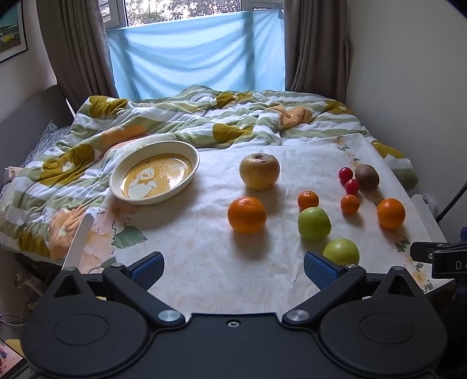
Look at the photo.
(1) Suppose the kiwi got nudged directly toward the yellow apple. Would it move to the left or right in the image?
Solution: left
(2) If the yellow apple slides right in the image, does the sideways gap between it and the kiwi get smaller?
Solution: yes
